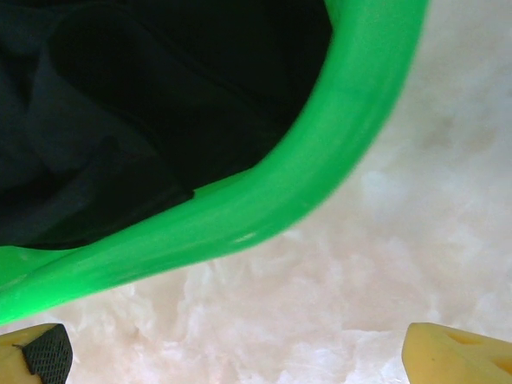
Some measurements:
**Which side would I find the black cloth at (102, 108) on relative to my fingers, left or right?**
left

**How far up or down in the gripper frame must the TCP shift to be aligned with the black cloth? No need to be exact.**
up: 5 cm

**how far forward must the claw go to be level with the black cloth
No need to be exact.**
7 cm

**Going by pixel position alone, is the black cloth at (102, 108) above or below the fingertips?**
above

